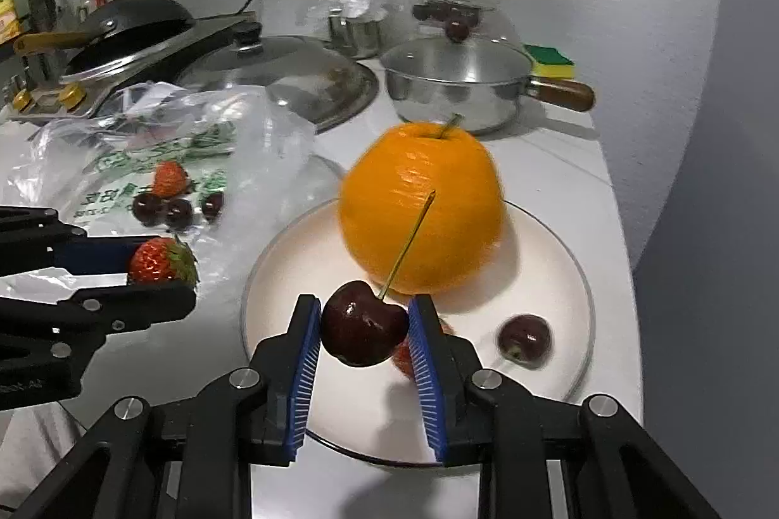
<question>From the camera's view, which of right or left makes the statement 'the orange-red strawberry at (163, 258) lies to the ___ of the orange at (384, 192)' true?</question>
<answer>left</answer>
<question>If the orange at (384, 192) and the orange-red strawberry at (163, 258) were packed into a tray keeping their left-to-right order from the photo, which end would the orange at (384, 192) go in, left or right?</question>
<answer>right</answer>
